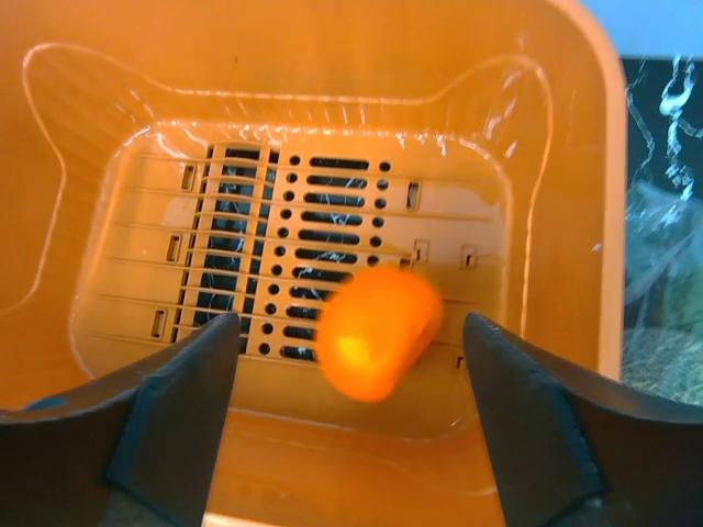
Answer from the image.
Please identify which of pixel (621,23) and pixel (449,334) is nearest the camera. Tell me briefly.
Going with pixel (449,334).
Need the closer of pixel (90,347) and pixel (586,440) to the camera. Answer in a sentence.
Pixel (586,440) is in front.
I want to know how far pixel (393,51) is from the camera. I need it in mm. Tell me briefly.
Somewhere near 272 mm.
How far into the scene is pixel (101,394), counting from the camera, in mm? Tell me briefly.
About 80 mm.
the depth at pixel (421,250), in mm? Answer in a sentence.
The camera is 334 mm from pixel (421,250).
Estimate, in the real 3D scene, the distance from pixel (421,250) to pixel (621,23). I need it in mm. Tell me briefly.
About 267 mm apart.
